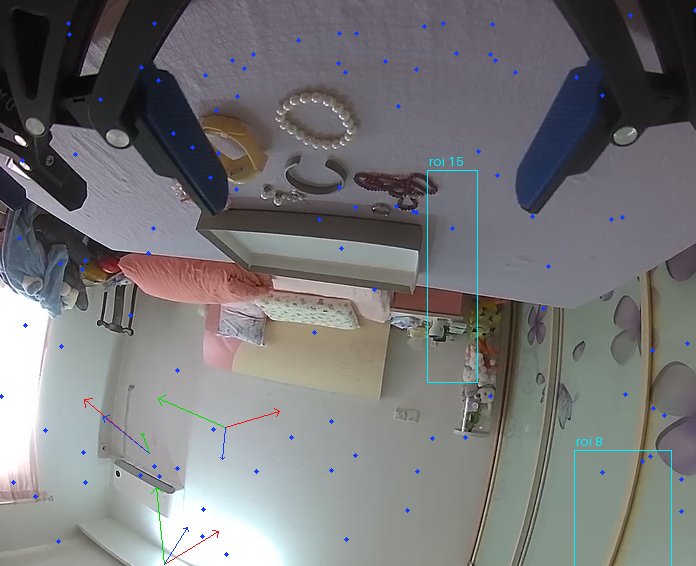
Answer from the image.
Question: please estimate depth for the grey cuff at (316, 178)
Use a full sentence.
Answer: The distance from the camera to the grey cuff at (316, 178) is 37.3 cm.

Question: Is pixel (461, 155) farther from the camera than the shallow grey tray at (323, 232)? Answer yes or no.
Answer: No

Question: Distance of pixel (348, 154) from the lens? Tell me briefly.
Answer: Looking through the camera, pixel (348, 154) is about 32.2 cm away.

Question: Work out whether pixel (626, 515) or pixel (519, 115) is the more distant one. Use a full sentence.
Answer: Of pixel (626, 515) and pixel (519, 115), the more remote from the camera is pixel (626, 515).

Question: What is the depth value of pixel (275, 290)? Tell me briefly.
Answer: Pixel (275, 290) has a depth from the camera of 219.5 cm.

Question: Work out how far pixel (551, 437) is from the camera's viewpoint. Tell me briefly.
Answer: Pixel (551, 437) lies at roughly 129.6 cm from the camera.

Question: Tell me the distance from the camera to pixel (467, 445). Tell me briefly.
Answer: Pixel (467, 445) lies at roughly 217.1 cm from the camera.

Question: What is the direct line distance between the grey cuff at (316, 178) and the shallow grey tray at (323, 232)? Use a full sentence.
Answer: The real-world distance between the grey cuff at (316, 178) and the shallow grey tray at (323, 232) is approximately 8.9 cm.

